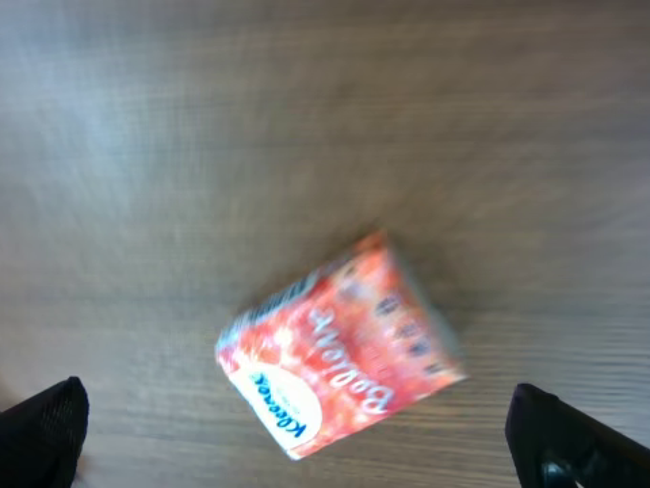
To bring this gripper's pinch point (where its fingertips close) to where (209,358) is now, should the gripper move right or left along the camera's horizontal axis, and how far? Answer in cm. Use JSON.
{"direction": "left", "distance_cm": 4.3}

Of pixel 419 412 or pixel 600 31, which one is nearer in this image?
pixel 600 31

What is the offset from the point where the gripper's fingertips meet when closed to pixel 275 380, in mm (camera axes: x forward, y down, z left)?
(58, 13, 11)

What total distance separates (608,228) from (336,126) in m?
0.100

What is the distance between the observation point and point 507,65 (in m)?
0.146

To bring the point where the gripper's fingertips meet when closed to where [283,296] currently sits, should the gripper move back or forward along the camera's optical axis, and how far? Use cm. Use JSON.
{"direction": "forward", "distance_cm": 6.6}

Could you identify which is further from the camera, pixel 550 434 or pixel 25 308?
pixel 25 308

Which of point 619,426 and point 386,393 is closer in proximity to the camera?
point 386,393

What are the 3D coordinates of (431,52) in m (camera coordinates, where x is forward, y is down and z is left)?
(0.147, -0.064, -0.035)

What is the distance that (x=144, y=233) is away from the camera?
17.3 centimetres

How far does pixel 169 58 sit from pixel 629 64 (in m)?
0.153

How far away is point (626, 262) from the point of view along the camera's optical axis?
159 millimetres

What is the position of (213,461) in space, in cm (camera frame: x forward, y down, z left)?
(19.9, 10.0, 5.1)

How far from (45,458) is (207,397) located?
116mm

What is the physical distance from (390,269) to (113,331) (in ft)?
0.413

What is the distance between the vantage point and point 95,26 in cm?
15.5

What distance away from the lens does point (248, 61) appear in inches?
6.03

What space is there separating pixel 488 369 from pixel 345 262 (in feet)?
0.243

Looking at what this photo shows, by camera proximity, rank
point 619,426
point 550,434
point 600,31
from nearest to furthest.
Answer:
1. point 550,434
2. point 600,31
3. point 619,426

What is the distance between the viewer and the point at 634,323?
16.4 cm

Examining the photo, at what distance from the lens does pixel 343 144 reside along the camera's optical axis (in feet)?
0.517

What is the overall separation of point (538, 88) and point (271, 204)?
0.098m

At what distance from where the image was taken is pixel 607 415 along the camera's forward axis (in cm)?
17.4

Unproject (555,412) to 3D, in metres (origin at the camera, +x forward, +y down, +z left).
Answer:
(0.081, 0.030, -0.041)

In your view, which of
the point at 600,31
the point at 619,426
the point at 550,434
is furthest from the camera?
the point at 619,426

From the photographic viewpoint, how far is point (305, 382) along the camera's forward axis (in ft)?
0.495

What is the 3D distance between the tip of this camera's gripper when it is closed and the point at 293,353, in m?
0.054
